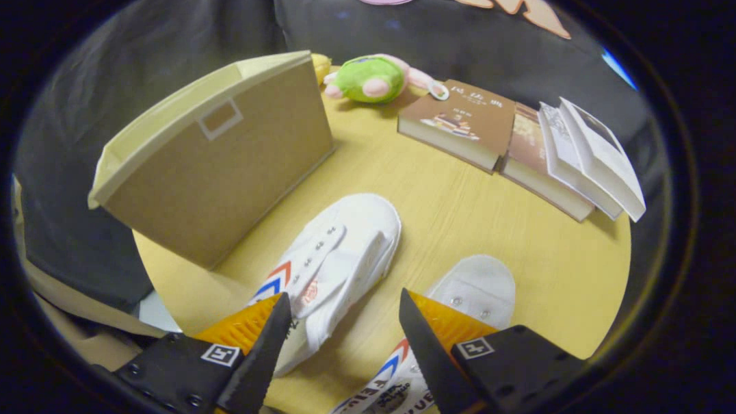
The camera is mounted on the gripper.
- Which one is more in the foreground, the beige storage box at column 224, row 160 or the brown book at column 460, row 122?
= beige storage box
- Give an estimate of the distance between the brown book at column 460, row 122 and the spot at column 305, row 63. Give it in millimeters. No need to be exact. Number only.
= 237
- How far is the wooden table at column 449, row 208 from me, looking through this camera in millimeters? No need to be exact. Number only.
= 254
- Can you measure the beige storage box at column 224, row 160 to the spot at column 174, row 289 in millimeters? No need to be exact. Number only.
= 209
- In this photo, does the spot at column 382, row 276 lie less than 100 mm from the point the shot was taken from?
= no
